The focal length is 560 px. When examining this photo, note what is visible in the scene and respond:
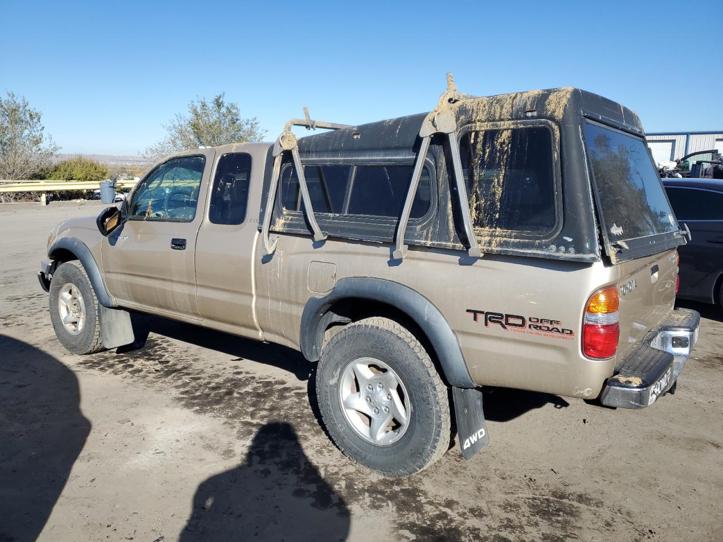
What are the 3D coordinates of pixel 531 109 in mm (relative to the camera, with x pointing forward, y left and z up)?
(2771, -840, 796)

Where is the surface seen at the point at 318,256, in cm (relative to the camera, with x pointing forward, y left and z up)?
(364, 28, 10)

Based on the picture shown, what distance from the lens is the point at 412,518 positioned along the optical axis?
2963mm

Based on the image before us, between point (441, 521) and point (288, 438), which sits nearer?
point (441, 521)

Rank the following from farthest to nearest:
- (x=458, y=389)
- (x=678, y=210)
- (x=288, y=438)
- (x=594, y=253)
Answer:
(x=678, y=210) → (x=288, y=438) → (x=458, y=389) → (x=594, y=253)

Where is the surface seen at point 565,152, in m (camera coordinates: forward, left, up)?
(2.69, -0.98, 0.57)

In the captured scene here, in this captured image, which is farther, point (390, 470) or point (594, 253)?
point (390, 470)

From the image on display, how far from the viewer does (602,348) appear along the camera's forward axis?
2.65 m

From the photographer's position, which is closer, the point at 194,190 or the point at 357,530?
the point at 357,530

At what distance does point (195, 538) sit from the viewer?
110 inches

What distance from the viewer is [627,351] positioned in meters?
3.01

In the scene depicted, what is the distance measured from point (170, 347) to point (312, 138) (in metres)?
3.18

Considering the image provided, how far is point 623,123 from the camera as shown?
3.29 m

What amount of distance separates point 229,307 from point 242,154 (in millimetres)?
1173

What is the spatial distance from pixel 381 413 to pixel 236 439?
1.12 metres

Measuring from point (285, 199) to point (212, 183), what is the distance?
84 centimetres

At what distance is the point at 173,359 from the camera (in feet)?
18.1

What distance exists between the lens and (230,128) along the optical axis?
98.6ft

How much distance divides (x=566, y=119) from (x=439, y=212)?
788 mm

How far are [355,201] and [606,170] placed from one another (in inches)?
57.9

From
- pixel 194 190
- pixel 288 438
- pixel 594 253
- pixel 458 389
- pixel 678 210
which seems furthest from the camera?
pixel 678 210

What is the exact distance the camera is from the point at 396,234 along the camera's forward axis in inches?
127

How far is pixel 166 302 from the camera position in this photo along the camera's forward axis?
4785mm
